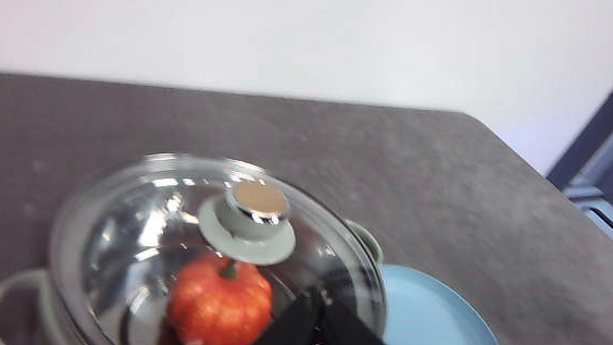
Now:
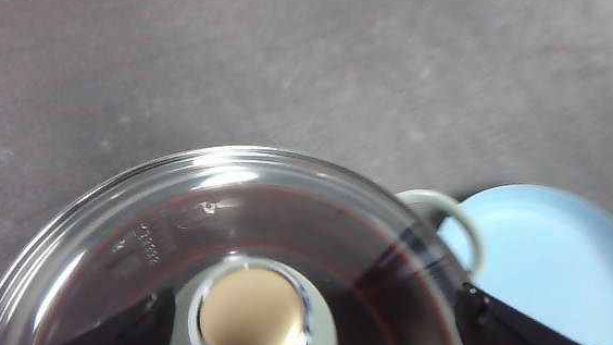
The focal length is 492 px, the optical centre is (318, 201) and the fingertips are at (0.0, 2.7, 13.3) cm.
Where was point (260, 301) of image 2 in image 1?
[262, 194]
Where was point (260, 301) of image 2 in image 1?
[262, 194]
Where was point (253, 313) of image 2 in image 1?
[258, 197]
